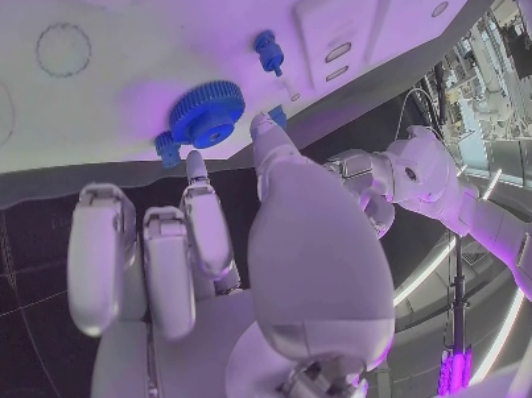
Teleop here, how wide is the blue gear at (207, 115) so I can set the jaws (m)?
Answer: 0.054
